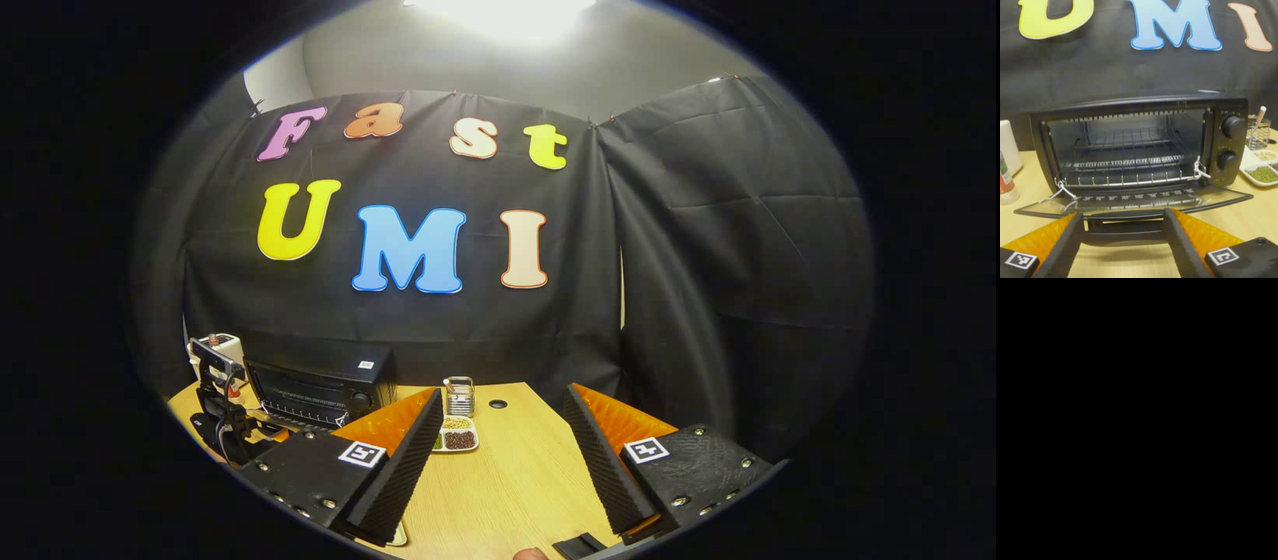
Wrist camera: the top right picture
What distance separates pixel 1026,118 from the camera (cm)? It's 54.5 cm away.
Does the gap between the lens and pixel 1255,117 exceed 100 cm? No.
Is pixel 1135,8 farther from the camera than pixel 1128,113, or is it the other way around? I'd go with pixel 1135,8.
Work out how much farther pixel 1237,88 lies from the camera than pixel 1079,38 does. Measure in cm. Looks like 11.8 cm.
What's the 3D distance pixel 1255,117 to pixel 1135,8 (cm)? 58.7 cm or so.
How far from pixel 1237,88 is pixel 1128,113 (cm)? I get 58.0 cm.
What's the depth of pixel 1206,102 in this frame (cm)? That's 23.9 cm.
